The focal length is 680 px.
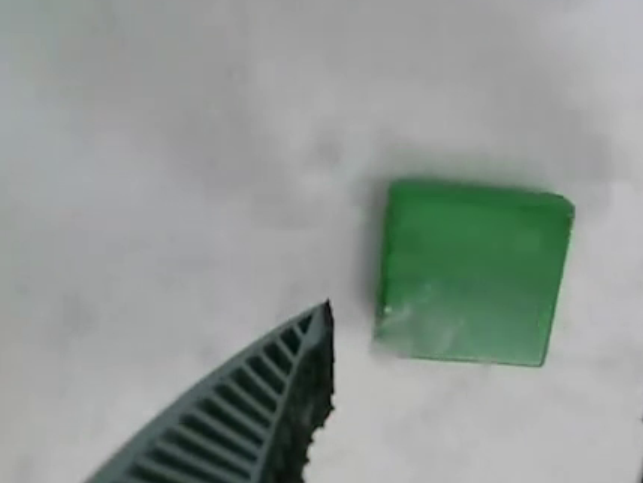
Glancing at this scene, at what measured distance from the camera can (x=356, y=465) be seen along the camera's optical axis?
163mm

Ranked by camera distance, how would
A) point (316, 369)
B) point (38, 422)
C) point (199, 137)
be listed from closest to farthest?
point (316, 369)
point (199, 137)
point (38, 422)

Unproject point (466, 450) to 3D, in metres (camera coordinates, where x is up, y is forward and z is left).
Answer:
(-0.049, 0.161, -0.034)

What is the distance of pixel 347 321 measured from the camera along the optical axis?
0.487 feet

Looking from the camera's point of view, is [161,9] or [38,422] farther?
[38,422]

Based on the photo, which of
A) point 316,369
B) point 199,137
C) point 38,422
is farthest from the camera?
point 38,422

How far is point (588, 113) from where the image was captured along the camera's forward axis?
130mm

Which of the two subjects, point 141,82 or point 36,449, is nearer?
point 141,82

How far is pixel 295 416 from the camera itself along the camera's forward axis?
0.104 meters

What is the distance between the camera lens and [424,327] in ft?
0.456

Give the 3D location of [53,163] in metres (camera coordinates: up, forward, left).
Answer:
(0.015, 0.136, 0.052)

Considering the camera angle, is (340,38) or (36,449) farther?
(36,449)

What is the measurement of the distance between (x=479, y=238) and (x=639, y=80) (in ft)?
0.143

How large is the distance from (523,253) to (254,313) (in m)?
0.058

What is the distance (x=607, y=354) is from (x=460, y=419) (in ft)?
0.120

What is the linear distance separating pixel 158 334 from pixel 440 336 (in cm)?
6.0

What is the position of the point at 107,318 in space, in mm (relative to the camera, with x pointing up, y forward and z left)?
(-16, 149, 45)

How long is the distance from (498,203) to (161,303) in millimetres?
73

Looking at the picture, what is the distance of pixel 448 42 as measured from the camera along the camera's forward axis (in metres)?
0.125

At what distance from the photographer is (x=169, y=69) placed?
128 mm

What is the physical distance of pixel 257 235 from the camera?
0.462 feet

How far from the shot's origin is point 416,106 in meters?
0.130

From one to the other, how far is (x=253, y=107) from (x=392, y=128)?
2.7 centimetres
